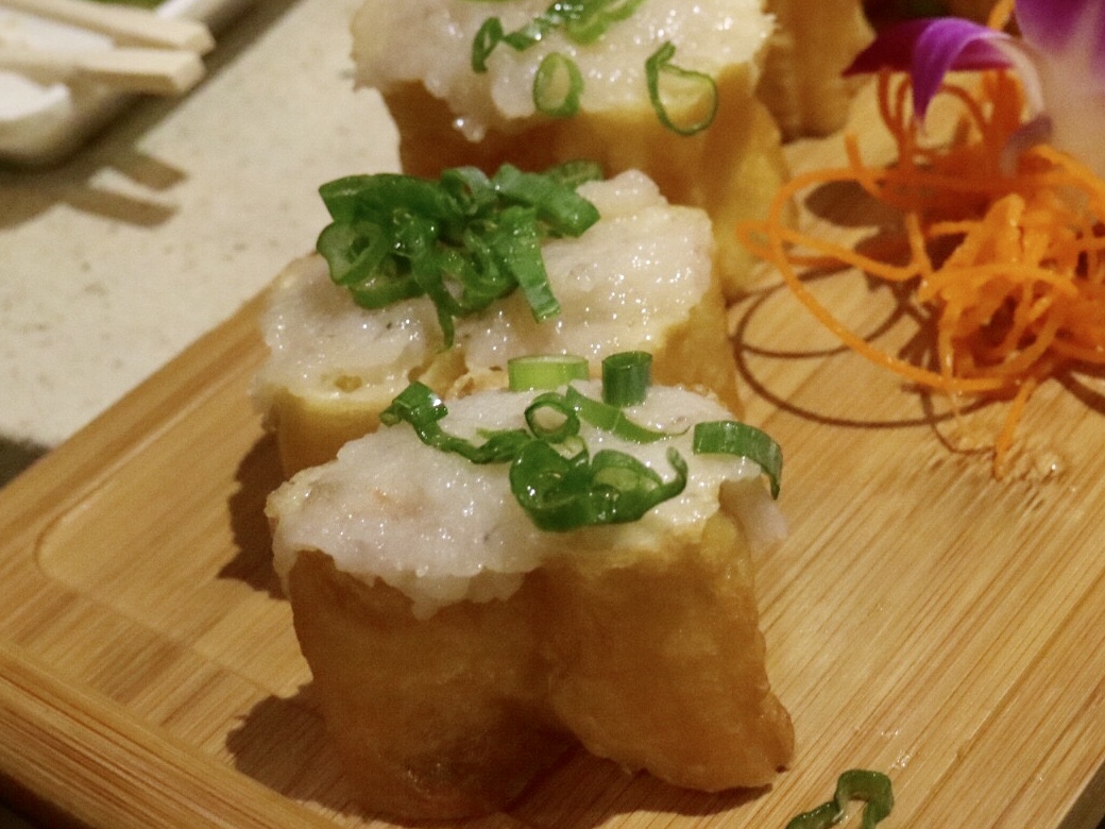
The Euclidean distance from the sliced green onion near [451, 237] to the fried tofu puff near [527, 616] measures 5.6 cm.
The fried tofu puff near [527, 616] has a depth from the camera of 32.0 cm.
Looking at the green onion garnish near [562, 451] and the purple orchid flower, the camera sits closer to the green onion garnish.
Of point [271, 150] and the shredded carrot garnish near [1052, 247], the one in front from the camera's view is the shredded carrot garnish near [1052, 247].
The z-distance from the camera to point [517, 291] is 34.4 cm.
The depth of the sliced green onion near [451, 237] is 35.0 cm.
